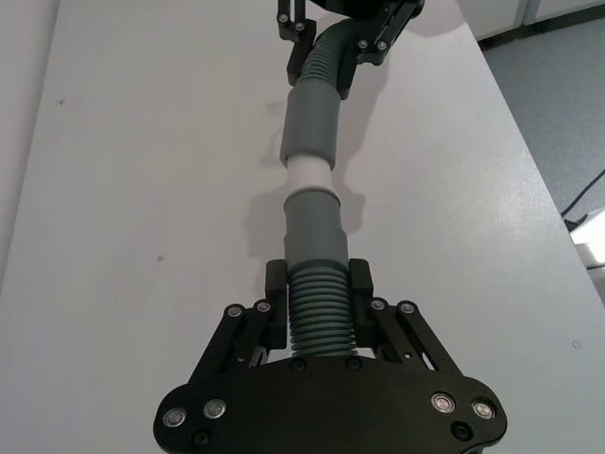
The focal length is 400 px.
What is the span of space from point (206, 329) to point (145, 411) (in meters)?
0.06

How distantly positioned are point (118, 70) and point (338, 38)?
0.985 ft

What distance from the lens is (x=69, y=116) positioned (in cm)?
39.0

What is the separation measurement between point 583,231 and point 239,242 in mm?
697

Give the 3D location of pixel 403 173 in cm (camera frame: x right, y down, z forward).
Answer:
(7.6, -4.0, 29.6)

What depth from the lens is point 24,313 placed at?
0.992ft

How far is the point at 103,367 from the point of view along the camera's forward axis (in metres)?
0.27

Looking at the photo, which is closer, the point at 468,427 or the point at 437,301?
the point at 468,427

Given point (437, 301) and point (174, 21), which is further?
point (174, 21)

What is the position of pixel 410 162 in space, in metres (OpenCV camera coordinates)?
(0.082, -0.049, 0.299)

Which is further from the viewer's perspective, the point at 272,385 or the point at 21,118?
the point at 21,118

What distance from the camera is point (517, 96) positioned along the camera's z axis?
1.15 meters

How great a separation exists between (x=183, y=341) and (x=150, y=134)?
0.20m

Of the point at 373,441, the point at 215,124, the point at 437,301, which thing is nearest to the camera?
the point at 373,441

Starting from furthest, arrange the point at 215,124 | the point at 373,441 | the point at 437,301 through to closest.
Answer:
the point at 215,124, the point at 437,301, the point at 373,441

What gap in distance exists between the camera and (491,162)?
28.5 centimetres

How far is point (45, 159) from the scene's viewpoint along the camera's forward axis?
0.37m

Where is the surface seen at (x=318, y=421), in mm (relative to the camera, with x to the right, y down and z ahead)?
(4, 51, 103)

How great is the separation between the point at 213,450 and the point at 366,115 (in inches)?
11.09

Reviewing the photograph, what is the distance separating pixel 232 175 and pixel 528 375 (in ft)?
0.81

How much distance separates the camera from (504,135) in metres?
0.29

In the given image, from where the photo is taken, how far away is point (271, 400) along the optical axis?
0.11 metres

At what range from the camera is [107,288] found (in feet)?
0.97
